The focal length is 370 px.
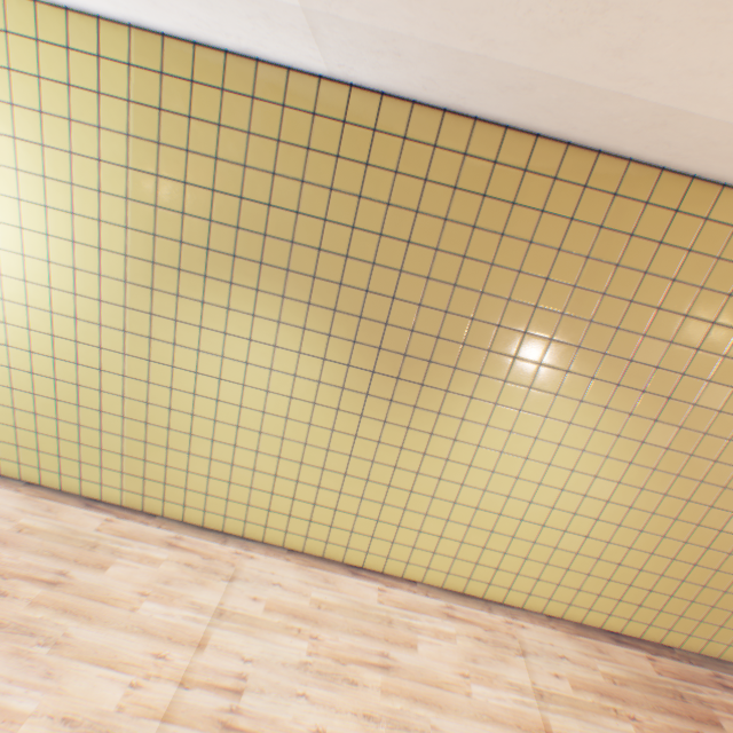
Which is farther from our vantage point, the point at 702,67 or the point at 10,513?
the point at 10,513

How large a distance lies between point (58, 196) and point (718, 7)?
163 inches

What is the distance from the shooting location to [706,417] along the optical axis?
3.25 m

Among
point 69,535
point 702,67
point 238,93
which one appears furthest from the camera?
point 69,535

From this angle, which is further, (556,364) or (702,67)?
(556,364)

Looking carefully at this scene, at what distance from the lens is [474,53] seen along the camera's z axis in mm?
1815

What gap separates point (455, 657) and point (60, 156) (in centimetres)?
556

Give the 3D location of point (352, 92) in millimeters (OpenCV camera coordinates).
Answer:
(-103, -1981, 2646)

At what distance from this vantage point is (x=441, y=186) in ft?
9.20

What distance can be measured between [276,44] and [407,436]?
3130 mm

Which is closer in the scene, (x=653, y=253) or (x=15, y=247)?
(x=653, y=253)

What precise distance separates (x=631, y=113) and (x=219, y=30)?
2521 millimetres

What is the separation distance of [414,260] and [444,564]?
325 centimetres

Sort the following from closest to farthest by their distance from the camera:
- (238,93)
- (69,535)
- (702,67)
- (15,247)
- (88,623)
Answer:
(702,67), (238,93), (88,623), (15,247), (69,535)

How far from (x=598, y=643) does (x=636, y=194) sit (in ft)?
14.8

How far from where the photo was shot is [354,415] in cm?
351

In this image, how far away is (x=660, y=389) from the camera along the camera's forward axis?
10.5 feet

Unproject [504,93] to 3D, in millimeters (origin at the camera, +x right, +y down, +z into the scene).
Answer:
(812, -1607, 2156)

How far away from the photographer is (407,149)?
2738mm

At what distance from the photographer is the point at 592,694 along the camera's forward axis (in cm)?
346

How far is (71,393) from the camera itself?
3678 millimetres

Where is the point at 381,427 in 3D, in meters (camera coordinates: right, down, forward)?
(0.15, 0.59, 3.53)

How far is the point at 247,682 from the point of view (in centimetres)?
290
